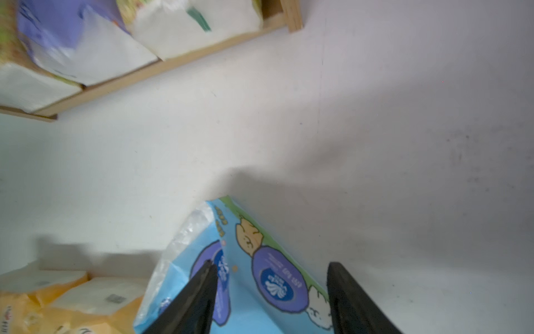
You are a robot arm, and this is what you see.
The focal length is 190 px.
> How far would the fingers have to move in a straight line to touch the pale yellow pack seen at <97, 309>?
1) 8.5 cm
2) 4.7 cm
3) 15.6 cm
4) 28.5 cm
3) 15.6 cm
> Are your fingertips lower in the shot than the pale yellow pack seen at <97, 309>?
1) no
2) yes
1) no
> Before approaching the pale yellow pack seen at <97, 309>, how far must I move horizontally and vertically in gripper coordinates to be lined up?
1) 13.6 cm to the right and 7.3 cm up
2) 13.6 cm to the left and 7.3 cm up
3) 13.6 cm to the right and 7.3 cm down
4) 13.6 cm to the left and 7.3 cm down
4) 13.6 cm to the left and 7.3 cm down
